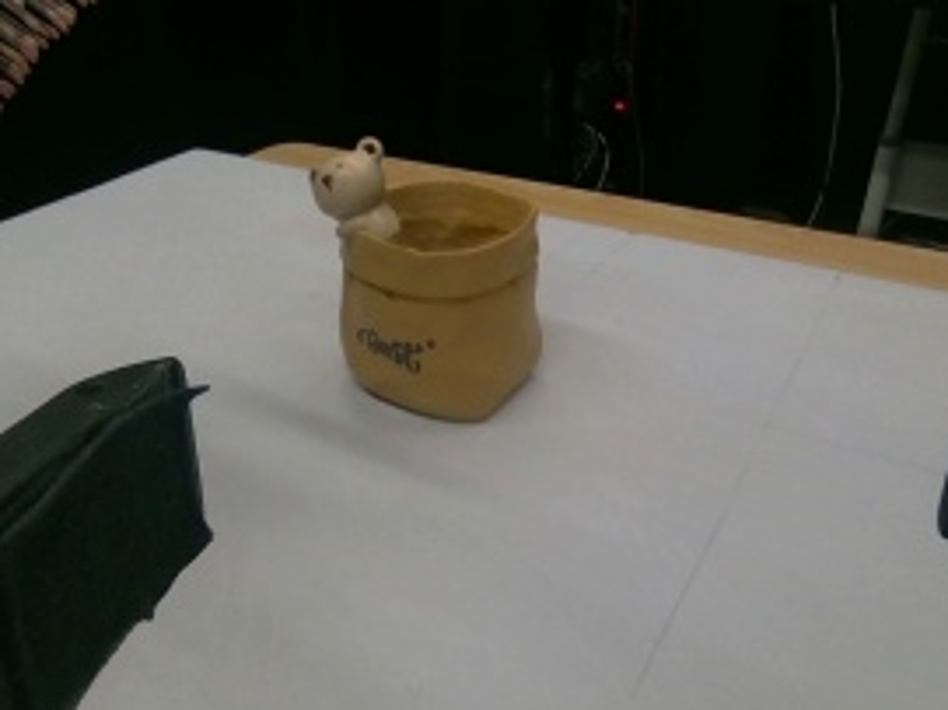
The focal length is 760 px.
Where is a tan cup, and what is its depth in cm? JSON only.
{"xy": [442, 337], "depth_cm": 28.6}
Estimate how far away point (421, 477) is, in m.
0.284
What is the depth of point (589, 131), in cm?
201.9
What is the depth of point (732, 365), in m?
0.339
